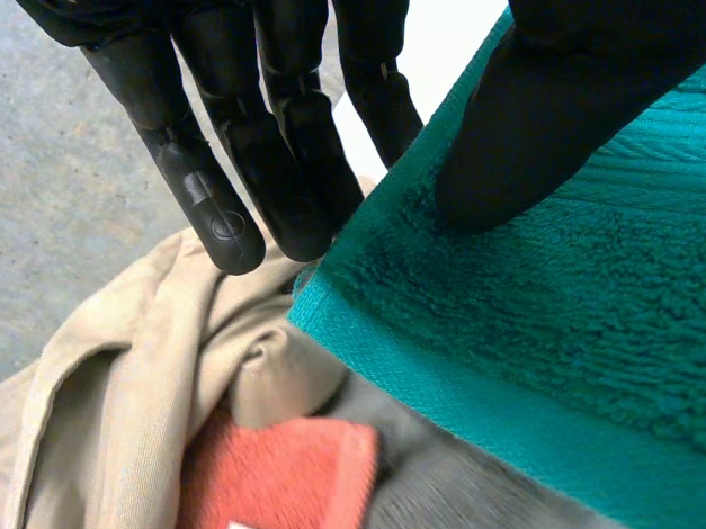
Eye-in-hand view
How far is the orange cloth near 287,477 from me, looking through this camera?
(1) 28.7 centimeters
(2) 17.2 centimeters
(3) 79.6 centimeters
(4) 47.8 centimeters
2
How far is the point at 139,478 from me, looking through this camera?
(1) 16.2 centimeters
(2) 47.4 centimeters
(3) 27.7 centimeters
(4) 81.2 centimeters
1
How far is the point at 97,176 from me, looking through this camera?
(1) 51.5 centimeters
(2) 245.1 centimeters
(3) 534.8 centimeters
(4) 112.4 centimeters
1
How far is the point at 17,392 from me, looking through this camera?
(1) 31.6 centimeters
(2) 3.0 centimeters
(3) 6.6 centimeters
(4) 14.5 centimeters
1
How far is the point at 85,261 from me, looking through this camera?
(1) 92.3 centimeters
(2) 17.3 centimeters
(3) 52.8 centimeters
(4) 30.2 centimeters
3
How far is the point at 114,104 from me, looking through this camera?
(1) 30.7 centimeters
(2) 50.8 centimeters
2
